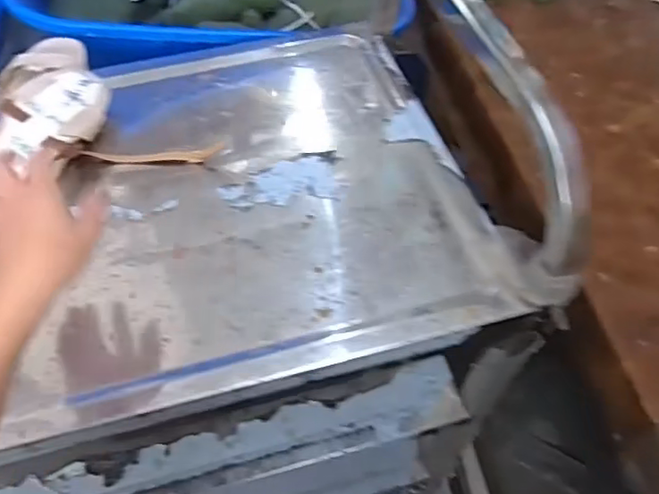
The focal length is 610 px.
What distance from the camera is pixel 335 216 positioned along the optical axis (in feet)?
2.003

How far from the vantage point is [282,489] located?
963 millimetres

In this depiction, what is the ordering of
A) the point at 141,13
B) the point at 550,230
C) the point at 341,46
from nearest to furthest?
the point at 550,230 → the point at 341,46 → the point at 141,13

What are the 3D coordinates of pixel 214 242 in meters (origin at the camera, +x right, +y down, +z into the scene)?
(-0.116, -0.006, 0.593)

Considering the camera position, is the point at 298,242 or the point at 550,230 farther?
the point at 298,242

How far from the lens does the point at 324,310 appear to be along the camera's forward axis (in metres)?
0.550

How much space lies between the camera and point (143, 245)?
1.916 ft

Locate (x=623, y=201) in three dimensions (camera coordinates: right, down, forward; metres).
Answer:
(0.321, -0.052, 0.691)

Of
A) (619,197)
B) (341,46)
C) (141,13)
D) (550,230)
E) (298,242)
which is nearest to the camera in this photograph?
(550,230)

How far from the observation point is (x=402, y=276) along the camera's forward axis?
58.7 cm

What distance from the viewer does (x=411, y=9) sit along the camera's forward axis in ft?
2.908

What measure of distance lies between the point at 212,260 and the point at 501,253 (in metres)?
0.273

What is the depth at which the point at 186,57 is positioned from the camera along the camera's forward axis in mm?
764

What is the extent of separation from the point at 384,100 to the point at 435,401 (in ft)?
1.252

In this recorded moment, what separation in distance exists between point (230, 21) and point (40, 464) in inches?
25.55

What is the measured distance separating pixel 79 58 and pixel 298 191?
31.9 cm

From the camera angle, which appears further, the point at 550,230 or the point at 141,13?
the point at 141,13

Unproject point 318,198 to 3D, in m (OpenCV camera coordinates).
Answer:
(-0.013, -0.051, 0.621)

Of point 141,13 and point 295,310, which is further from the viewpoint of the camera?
point 141,13

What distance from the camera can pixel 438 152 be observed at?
664 millimetres

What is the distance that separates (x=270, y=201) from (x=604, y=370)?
1.166 ft

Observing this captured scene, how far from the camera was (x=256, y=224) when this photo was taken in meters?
0.607

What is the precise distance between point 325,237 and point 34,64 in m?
0.389
